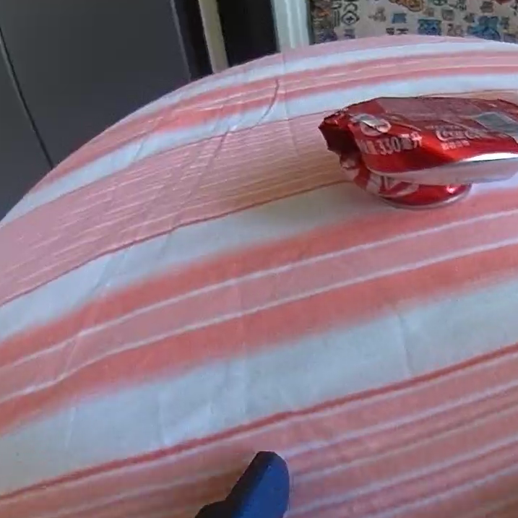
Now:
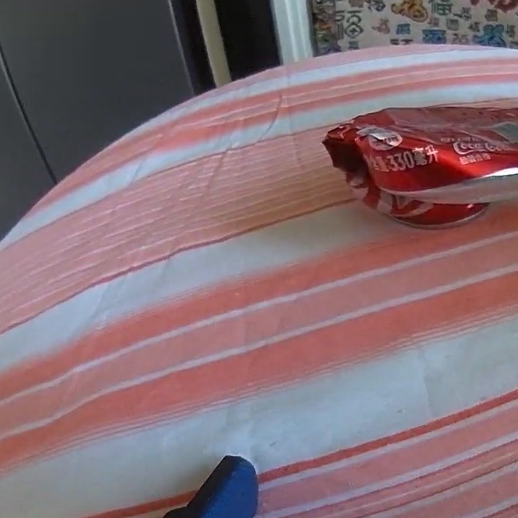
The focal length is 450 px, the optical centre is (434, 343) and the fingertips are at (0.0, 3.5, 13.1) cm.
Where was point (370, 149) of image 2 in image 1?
[361, 134]
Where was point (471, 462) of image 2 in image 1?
[443, 415]
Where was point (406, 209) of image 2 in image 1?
[393, 190]
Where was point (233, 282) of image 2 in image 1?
[230, 254]
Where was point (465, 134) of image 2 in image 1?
[448, 122]
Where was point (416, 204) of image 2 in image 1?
[403, 186]
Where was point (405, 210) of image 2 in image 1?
[393, 191]
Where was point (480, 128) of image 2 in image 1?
[462, 117]
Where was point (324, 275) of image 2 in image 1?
[315, 249]
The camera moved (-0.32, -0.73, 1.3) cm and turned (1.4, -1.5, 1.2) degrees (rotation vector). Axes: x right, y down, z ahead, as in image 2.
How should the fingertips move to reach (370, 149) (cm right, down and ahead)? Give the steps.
Same point in image 1: (361, 134)
Lens distortion: too large to triangulate
Depth by eye ≈ 12.6 cm
Right of the camera ≈ -2.0 cm
Down from the camera ≈ -5.9 cm
Offset = (right, down, depth) - fingertips = (-2.0, -5.9, 12.6) - (0.0, 3.5, 13.1) = (-2.0, -9.4, -0.5) cm
Is that point where the fingertips would close? no
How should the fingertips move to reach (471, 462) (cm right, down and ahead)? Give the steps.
Same point in image 1: (443, 415)
Lens distortion: small
Corrected for the turn = (443, 415) rotated by (-1.4, 1.5, -1.2) degrees = (456, 426)
Shift in y = 426 - 462 = -36 px
Pixels from centre = 426 - 343 = 83 px
Depth = (focal length × move down - pixels from centre × move ahead) / shift = (450 × (-0.73) - 83 × 1.3) / (-36) = (-328.5 - 107.9) / (-36) = -436.4 / (-36) = 12.1 cm
Right of the camera = (x - centre x) × depth / focal length = (471 - 434) × 12.1 / 450 = 1.0 cm
Down from the camera = (y - centre y) × depth / focal length = (462 - 343) × 12.1 / 450 = 3.2 cm
Offset = (right, down, depth) - fingertips = (1.0, 3.2, 12.1) - (0.0, 3.5, 13.1) = (1.0, -0.3, -1.0) cm
Is that point where the fingertips would close? yes
